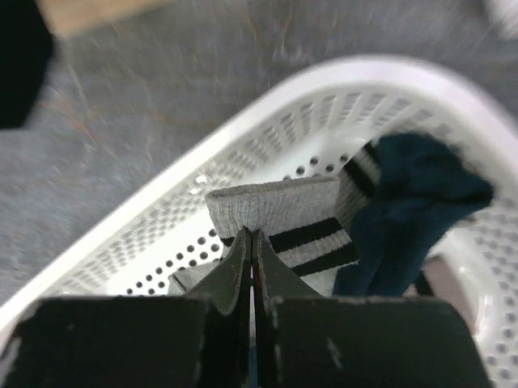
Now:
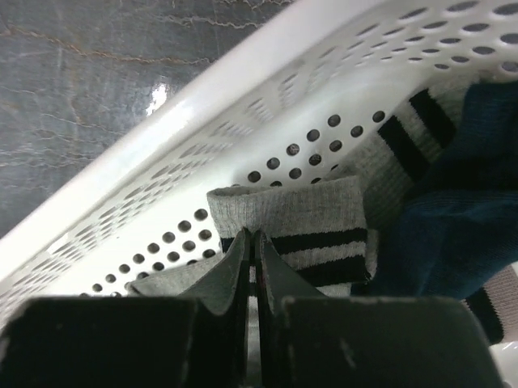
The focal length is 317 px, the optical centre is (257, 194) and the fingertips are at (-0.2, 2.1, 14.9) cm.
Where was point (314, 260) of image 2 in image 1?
[307, 255]
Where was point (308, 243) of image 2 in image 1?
[301, 238]
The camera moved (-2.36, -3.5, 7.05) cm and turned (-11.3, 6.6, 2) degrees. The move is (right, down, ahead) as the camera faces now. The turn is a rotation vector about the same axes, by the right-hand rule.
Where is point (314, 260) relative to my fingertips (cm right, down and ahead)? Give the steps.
Same point in image 1: (307, 255)
Lens distortion: small
Without the rotation = (307, 255) rotated by (11.3, -6.6, -2) degrees = (270, 190)
Shift in y = 190 - 260 = -70 px
Pixels from centre = 190 - 194 = -4 px
Depth = (focal length * move down - pixels from centre * move ahead) / shift = (317 * (-3.5) - (-4) * 7.05) / (-70) = (-1109.5 - (-28.2)) / (-70) = -1081.3 / (-70) = 15.4 cm
Right of the camera = (x - centre x) * depth / focal length = (314 - 257) * 15.4 / 317 = 2.8 cm
Down from the camera = (y - centre y) * depth / focal length = (260 - 194) * 15.4 / 317 = 3.2 cm
Offset = (right, down, depth) - fingertips = (2.8, 3.2, 15.4) - (-0.2, 2.1, 14.9) = (3.0, 1.1, 0.5) cm
Between the fingers? maybe
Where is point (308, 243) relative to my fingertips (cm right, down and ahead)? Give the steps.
Same point in image 1: (301, 238)
Lens distortion: small
Without the rotation = (301, 238) rotated by (11.3, -6.6, -2) degrees = (264, 174)
Shift in y = 174 - 243 = -69 px
Pixels from centre = 174 - 194 = -20 px
Depth = (focal length * move down - pixels from centre * move ahead) / shift = (317 * (-3.5) - (-20) * 7.05) / (-69) = (-1109.5 - (-141)) / (-69) = -968.5 / (-69) = 14.0 cm
Right of the camera = (x - centre x) * depth / focal length = (308 - 257) * 14.0 / 317 = 2.3 cm
Down from the camera = (y - centre y) * depth / focal length = (243 - 194) * 14.0 / 317 = 2.2 cm
Offset = (right, down, depth) - fingertips = (2.3, 2.2, 14.0) - (-0.2, 2.1, 14.9) = (2.5, 0.1, -0.9) cm
Between the fingers? maybe
